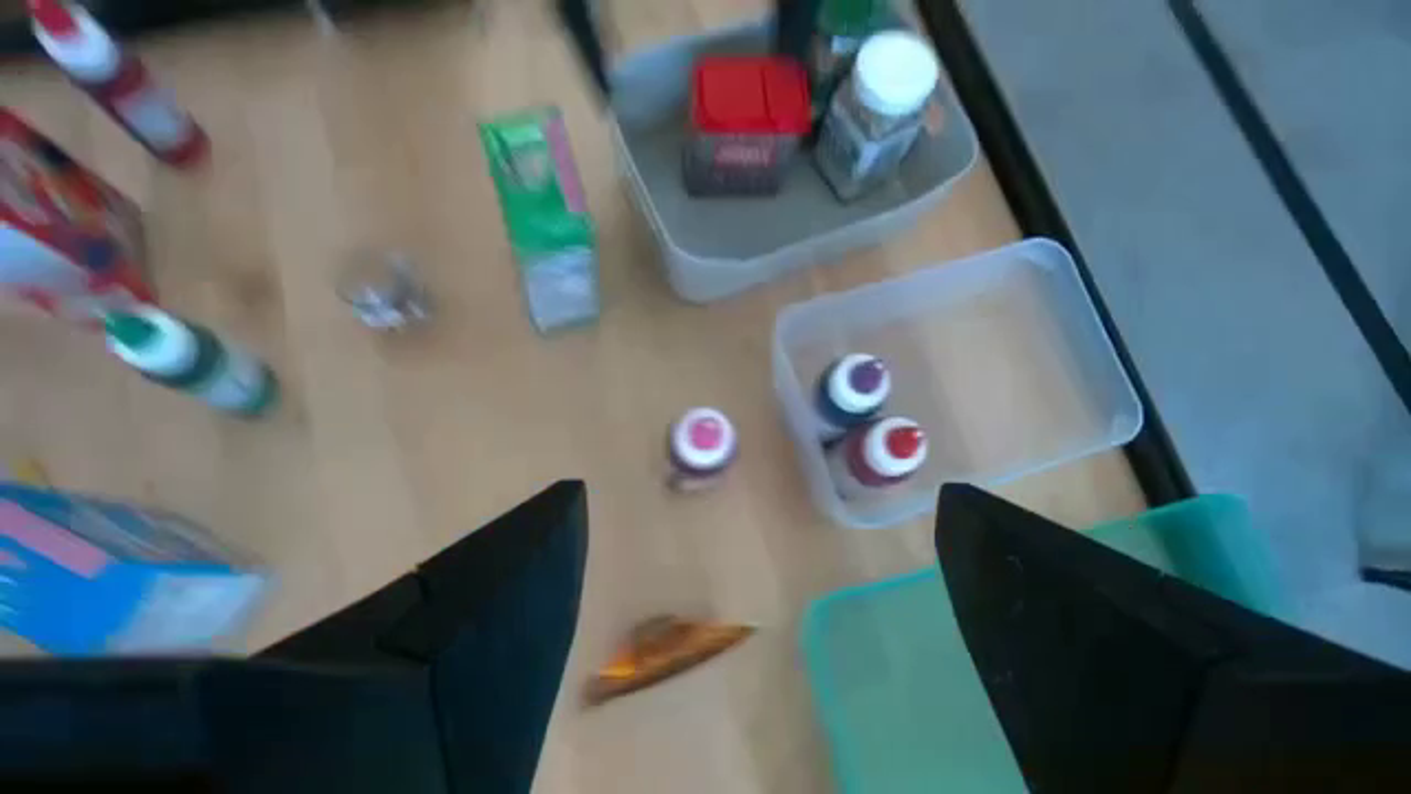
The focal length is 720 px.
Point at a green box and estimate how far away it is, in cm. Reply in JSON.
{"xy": [521, 135], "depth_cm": 33.8}
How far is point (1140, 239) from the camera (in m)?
1.465
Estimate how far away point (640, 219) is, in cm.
46.2
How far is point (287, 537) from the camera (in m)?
0.402
